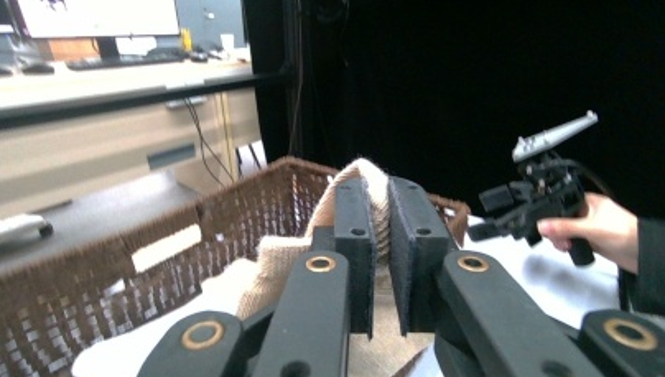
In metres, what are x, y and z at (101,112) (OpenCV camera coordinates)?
(-0.680, -0.223, 1.057)

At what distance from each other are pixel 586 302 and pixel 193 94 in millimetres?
1282

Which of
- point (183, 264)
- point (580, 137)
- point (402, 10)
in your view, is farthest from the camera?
point (402, 10)

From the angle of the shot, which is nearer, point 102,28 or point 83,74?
point 83,74

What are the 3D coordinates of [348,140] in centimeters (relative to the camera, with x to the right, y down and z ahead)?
(7.8, -23.6, 176.7)

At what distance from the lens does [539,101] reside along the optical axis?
110.4cm

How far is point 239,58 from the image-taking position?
1.775 m

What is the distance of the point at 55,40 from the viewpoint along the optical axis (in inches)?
58.48

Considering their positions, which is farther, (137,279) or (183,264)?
(183,264)

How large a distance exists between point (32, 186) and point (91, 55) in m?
0.787

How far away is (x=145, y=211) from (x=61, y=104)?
0.995m

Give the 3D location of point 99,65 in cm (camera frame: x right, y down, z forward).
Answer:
(-96.8, -51.3, 149.2)

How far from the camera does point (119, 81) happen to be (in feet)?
4.321

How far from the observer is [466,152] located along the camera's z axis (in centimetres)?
133.6

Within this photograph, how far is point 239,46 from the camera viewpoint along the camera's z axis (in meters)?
2.110

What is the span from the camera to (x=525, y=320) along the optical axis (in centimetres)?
5.6

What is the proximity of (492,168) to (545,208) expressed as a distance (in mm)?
958

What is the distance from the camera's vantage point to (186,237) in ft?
1.329

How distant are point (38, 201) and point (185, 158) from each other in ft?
1.812

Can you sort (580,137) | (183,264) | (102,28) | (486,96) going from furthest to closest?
(102,28)
(486,96)
(580,137)
(183,264)

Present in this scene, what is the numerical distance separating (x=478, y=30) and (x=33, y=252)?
6.555 feet

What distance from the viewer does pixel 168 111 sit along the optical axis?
1.525 m
